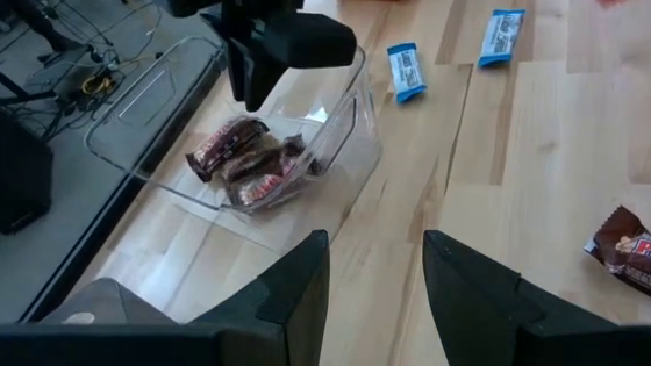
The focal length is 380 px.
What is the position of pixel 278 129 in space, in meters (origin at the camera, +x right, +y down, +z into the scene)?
(-0.055, -0.063, 0.446)

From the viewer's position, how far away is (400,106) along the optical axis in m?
0.40

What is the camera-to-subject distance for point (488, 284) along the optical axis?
0.232 ft

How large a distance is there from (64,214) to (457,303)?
94.85 inches

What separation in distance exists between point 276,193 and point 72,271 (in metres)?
0.25

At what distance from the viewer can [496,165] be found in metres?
0.32

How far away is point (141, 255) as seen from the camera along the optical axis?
1.330ft

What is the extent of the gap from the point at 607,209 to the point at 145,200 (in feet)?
1.51

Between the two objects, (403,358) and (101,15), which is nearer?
(403,358)

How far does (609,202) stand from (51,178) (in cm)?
275.1

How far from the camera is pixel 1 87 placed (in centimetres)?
287.5

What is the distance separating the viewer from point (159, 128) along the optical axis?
500mm

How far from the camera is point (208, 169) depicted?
1.374ft

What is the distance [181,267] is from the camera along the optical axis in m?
0.38

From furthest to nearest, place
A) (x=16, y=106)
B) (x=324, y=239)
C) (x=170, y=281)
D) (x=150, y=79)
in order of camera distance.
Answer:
(x=16, y=106)
(x=150, y=79)
(x=170, y=281)
(x=324, y=239)

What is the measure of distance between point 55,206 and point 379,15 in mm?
2254

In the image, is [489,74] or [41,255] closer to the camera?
[489,74]

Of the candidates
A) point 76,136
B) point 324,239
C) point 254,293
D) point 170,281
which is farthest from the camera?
point 76,136

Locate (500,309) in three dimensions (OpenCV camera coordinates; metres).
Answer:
(0.030, 0.022, 0.062)

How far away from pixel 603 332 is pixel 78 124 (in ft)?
10.24

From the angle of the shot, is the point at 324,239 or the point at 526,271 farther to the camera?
the point at 526,271

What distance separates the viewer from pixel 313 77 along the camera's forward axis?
482mm

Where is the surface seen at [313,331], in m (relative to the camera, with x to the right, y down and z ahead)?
(-0.003, 0.032, 0.081)
